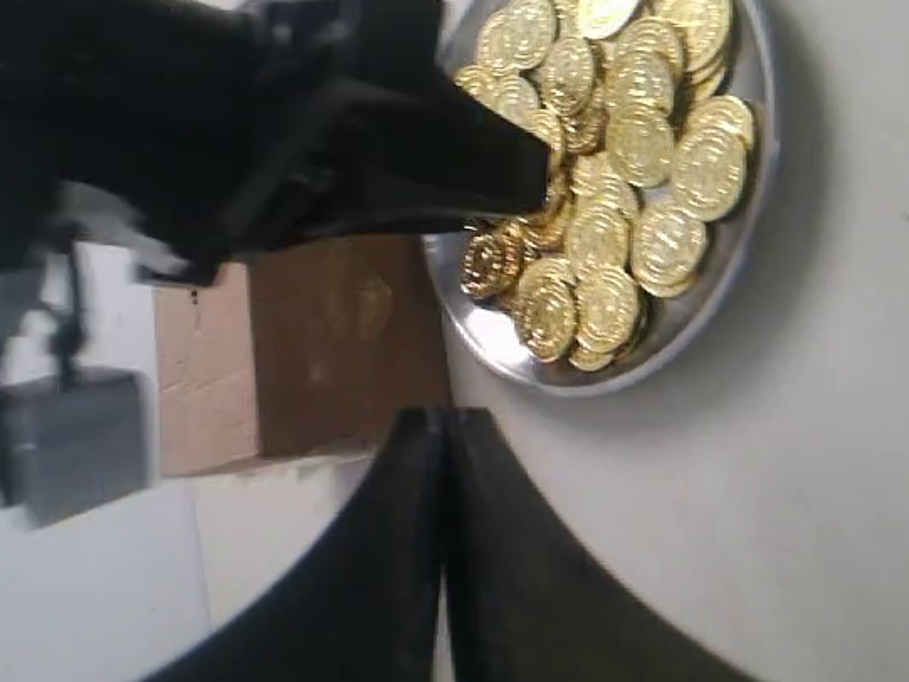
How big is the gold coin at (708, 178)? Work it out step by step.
Actual size: about 3.3 cm
Opposite edges: (708, 126), (708, 220)
Apparent size = 220 - 126 = 94 px
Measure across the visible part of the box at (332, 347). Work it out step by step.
Actual size: about 15.8 cm
Opposite edges: (159, 373), (440, 331)
Apparent size = sqrt((440 - 159)^2 + (373 - 331)^2) = 284 px
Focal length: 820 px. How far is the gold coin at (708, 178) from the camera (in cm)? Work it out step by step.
Distance = focal length * actual size / apparent size = 820 * 3.3 / 94 = 28.8 cm
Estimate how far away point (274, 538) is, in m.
0.58
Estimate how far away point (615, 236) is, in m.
0.33
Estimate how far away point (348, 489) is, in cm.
50.3
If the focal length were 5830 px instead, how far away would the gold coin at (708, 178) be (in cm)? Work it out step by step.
Distance = focal length * actual size / apparent size = 5830 * 3.3 / 94 = 204.7 cm
